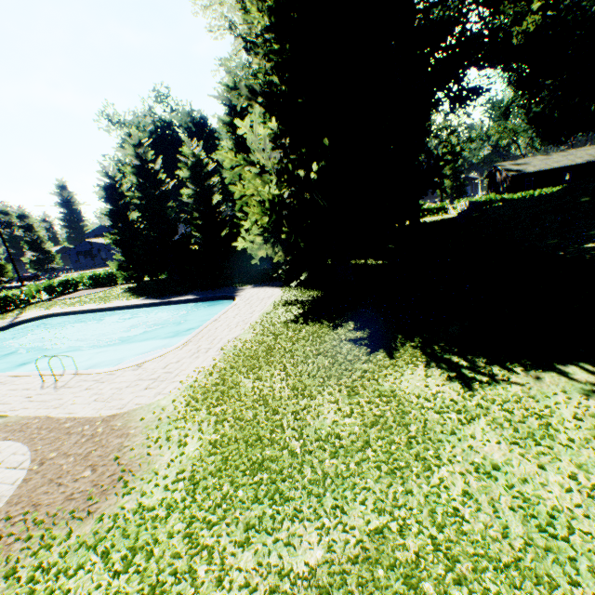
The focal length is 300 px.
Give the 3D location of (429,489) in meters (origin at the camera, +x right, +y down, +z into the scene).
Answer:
(2.11, 3.08, 4.77)

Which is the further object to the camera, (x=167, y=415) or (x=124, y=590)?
(x=167, y=415)

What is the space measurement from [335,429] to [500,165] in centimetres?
6130

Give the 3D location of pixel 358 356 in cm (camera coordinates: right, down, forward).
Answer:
(187, 181, 914)

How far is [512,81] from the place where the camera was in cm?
3578

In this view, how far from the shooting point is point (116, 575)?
4230 mm

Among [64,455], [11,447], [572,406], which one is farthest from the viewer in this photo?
[11,447]

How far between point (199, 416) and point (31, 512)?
3.39 meters

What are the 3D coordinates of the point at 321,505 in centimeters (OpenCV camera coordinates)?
(38, 334, 479)

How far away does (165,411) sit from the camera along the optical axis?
8.15 m

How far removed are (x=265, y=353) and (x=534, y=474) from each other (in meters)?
7.45

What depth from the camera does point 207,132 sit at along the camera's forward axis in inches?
1799

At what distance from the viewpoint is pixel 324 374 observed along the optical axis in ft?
27.8

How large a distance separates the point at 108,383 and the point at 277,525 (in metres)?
8.55

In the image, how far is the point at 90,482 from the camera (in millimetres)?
6141

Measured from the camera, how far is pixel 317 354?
31.9 ft

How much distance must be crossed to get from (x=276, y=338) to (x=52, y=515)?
294 inches

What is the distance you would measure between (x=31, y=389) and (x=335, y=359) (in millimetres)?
11289

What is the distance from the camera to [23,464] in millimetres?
7020

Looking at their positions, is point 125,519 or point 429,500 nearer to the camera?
point 429,500

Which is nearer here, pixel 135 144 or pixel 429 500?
pixel 429 500

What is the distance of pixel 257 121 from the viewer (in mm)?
11773

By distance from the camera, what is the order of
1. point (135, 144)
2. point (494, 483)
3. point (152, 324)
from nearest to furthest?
point (494, 483) → point (152, 324) → point (135, 144)
